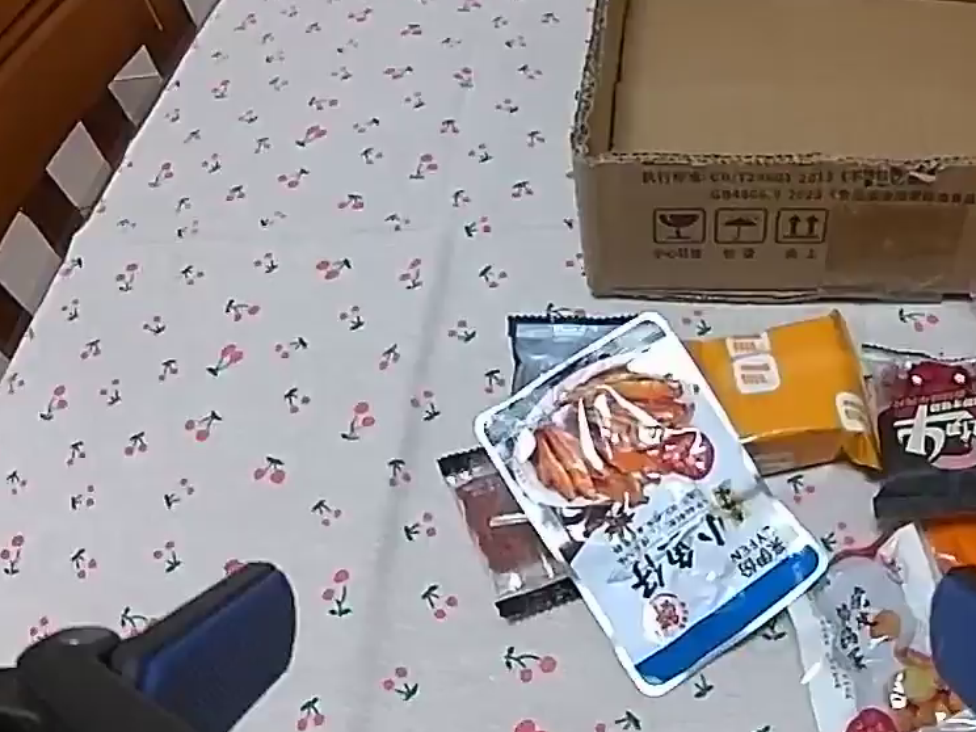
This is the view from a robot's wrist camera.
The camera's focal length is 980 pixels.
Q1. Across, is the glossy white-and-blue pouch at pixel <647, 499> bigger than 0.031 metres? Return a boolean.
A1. true

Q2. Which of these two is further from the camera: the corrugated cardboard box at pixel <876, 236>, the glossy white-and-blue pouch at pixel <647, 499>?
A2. That's the corrugated cardboard box.

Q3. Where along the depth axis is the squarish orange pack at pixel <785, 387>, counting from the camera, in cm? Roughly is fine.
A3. Roughly 35 centimetres from the viewpoint.

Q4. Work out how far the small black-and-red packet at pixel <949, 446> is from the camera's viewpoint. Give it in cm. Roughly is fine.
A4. Depth: 33 centimetres.

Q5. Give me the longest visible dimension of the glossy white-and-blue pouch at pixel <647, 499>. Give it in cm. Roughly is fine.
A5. I'd guess 12 centimetres.

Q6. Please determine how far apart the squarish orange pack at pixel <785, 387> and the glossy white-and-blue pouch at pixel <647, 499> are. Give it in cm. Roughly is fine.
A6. My estimate is 7 centimetres.

